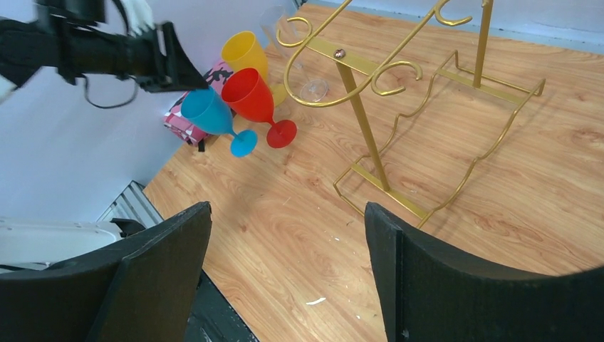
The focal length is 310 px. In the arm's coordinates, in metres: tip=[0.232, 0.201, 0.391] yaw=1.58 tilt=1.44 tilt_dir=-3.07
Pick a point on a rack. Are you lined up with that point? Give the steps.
Rack: pixel (349, 60)
Spot straight below the gripper: (392, 310)
Gap right in the image ~ 0.033 m, ignoring height (the point only appears left of the landing spot because of the viewpoint)
Gap up in the image ~ 0.137 m
Image right, in the arm's axes = (cos(yaw), sin(yaw)) = (cos(1.58), sin(1.58)) = (-0.009, 1.000)
Image up, in the arm's axes = (-sin(yaw), cos(yaw)) = (-1.000, -0.009)
Move = gap right * image right + gap up * image up = 0.033 * (-0.009, 1.000) + 0.137 * (-1.000, -0.009) = (-0.137, 0.032) m
New position = tip + move = (0.232, 0.201) + (-0.137, 0.032) = (0.095, 0.233) m
Distance to move = sqrt((-0.137)**2 + 0.032**2) = 0.141 m
Lined up (within 0.02 m)? 0.141 >= 0.02, so no
